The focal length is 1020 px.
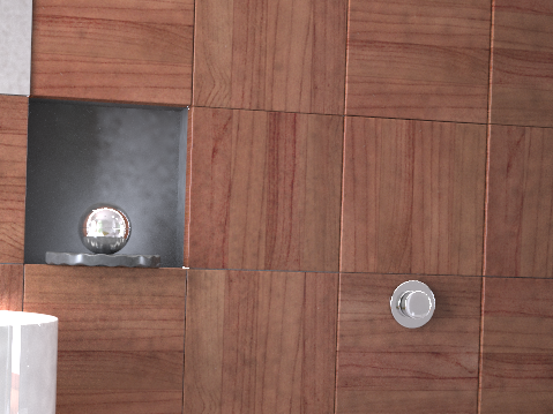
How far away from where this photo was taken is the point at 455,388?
216 centimetres

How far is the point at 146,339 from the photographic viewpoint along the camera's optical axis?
1965 mm

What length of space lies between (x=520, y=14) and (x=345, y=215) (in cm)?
57

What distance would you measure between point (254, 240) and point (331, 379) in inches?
12.9

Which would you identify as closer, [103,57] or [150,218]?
[103,57]

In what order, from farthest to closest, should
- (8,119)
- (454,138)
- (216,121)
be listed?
(454,138) > (216,121) > (8,119)

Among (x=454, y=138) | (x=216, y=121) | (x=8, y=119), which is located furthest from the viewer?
(x=454, y=138)

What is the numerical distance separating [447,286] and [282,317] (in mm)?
362

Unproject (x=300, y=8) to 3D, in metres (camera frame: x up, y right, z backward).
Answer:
(0.40, 0.05, -2.08)

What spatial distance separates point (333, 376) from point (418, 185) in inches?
17.0

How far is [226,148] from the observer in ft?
6.65

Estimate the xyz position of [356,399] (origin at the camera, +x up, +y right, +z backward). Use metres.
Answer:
(-0.39, 0.16, -2.09)

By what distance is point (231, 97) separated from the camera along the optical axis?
2.03 metres

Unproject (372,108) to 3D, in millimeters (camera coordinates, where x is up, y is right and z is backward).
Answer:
(198, 192, -2119)

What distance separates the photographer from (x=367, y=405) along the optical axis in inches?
82.5

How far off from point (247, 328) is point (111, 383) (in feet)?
0.96

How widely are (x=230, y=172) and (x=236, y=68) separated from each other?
205mm

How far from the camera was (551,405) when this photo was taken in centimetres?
221

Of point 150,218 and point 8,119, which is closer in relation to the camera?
point 8,119

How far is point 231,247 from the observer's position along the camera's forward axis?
79.7 inches

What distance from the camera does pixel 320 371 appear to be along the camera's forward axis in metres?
2.07

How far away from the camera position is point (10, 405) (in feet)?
4.99

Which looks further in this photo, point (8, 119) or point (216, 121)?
point (216, 121)
